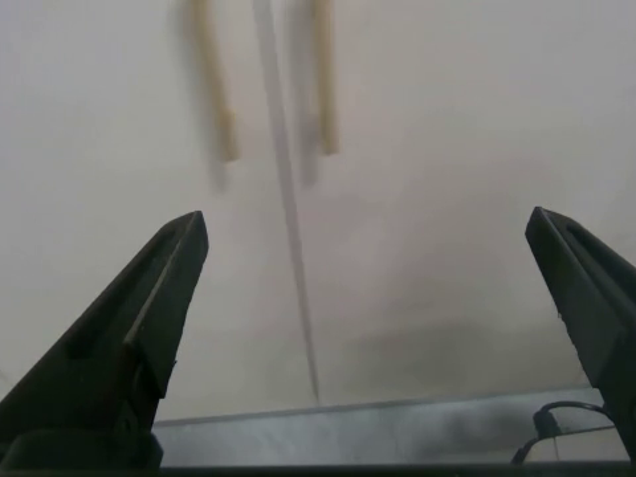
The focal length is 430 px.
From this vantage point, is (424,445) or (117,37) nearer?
(117,37)

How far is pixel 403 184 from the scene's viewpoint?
0.40 meters

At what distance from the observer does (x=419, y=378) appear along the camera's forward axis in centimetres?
63.8

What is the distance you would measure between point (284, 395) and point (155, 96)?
0.47m

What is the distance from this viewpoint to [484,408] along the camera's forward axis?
0.78m

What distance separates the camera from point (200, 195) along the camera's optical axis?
0.39 m

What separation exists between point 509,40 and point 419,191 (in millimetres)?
145

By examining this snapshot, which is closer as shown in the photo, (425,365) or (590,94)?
(590,94)

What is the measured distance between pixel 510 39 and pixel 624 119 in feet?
0.48

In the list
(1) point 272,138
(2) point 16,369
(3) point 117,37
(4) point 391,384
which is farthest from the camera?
(4) point 391,384

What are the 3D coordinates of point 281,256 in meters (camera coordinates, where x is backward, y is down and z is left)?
(-0.445, 0.019, 0.037)

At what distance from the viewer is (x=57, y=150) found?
0.35 metres

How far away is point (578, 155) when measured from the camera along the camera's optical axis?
0.39m

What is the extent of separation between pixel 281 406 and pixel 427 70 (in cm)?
52.9

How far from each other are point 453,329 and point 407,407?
1.015ft

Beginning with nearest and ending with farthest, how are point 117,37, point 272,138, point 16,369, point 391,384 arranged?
1. point 117,37
2. point 272,138
3. point 16,369
4. point 391,384

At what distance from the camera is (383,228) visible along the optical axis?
0.43m

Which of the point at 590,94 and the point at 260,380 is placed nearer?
the point at 590,94

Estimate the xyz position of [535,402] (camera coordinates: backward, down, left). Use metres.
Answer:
(-0.770, 0.305, -0.406)

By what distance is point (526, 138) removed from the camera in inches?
14.60

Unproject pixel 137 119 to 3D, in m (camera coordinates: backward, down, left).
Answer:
(-0.336, -0.091, 0.139)

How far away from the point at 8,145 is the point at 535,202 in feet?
1.53

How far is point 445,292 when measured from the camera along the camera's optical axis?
505 mm
